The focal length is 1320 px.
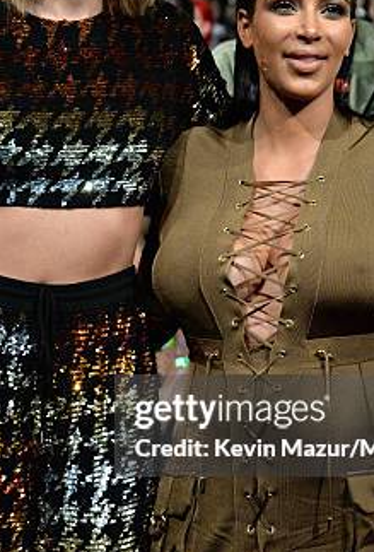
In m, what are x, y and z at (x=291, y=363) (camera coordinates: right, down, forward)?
(0.14, 0.11, 1.73)

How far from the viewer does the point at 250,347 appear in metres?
1.75

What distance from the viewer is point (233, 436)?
176cm

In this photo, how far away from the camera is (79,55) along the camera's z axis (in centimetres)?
190

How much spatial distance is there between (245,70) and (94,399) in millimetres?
521

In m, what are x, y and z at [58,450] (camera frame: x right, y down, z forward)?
(-0.18, 0.24, 1.85)

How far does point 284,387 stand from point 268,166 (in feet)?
1.01

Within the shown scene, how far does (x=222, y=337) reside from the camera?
178 cm

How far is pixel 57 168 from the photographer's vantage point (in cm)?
185

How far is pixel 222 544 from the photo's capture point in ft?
5.72

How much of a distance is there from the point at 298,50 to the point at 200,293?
0.35 m

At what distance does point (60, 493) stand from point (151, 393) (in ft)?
0.62

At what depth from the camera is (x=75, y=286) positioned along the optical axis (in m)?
1.85

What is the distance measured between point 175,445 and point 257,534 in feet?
0.57

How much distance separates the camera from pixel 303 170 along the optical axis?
1801 millimetres

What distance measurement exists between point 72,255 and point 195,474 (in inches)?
13.7

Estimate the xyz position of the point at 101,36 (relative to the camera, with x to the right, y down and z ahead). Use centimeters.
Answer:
(-12, -35, 192)

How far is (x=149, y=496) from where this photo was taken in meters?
1.87
